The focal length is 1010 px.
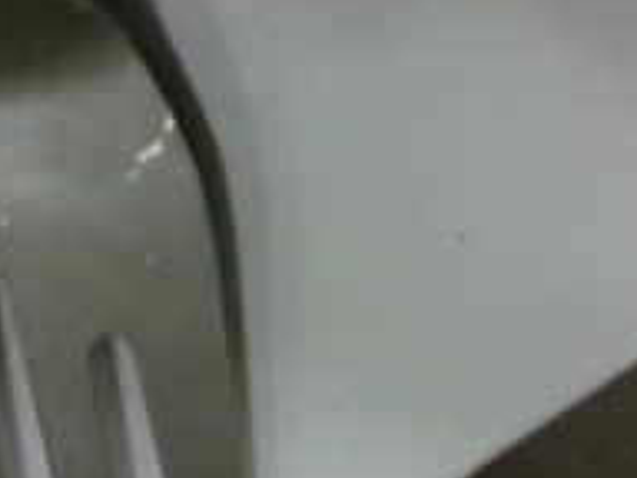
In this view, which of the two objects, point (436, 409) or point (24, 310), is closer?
point (24, 310)

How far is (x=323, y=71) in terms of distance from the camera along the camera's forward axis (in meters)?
0.09

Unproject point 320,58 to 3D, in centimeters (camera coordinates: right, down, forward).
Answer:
(0.0, -1.6, 9.0)

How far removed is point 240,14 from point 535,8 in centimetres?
2.6

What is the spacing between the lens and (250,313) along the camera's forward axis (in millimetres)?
98

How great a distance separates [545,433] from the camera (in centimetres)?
11.0

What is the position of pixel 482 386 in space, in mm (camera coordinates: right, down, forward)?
(17, 15, 104)

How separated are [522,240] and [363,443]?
0.086 ft

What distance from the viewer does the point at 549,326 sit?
102 millimetres

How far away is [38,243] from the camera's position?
7.8 centimetres

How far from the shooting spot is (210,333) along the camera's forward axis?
0.09 meters

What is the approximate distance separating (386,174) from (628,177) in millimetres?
23

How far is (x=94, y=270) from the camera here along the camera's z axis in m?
0.08

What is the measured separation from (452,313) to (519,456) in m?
0.02

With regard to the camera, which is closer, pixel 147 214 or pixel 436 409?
pixel 147 214

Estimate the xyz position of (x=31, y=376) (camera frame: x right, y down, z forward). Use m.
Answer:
(-0.024, 0.012, 0.084)

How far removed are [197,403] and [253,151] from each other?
0.02 meters

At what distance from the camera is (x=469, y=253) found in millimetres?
98

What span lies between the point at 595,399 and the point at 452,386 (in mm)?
16

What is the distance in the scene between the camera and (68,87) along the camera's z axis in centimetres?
7.4
